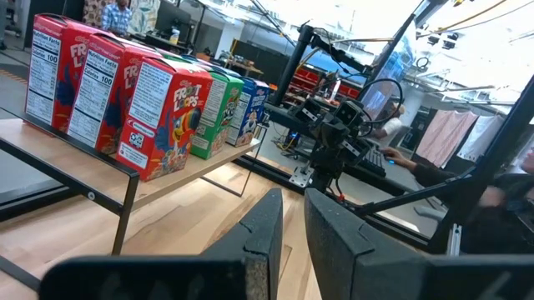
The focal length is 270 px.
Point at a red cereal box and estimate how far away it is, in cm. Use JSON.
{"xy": [60, 42], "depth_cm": 26.7}
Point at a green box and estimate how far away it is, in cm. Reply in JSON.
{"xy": [227, 86], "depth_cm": 36.5}
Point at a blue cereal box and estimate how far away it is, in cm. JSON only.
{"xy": [254, 94], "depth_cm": 48.5}
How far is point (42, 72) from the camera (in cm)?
27.9
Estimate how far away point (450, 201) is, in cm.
72.1
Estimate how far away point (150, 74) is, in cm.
25.6
